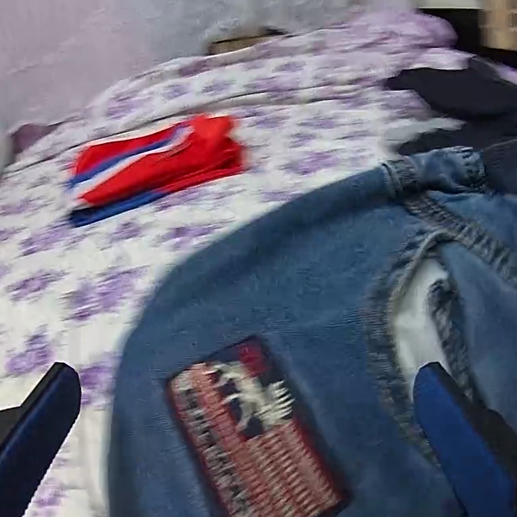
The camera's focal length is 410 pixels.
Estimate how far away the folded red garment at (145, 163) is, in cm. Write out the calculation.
Physical span ~ 21.5 cm
Opposite edges: (69, 189), (233, 135)
Span in the image = sqrt((233 - 69)**2 + (189 - 135)**2) = 173 px
Depth = focal length * physical span / span in the image = 410 * 21.5 / 173 = 51.0 cm
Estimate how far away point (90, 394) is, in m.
0.218
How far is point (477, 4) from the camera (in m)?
0.727
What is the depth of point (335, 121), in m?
0.575
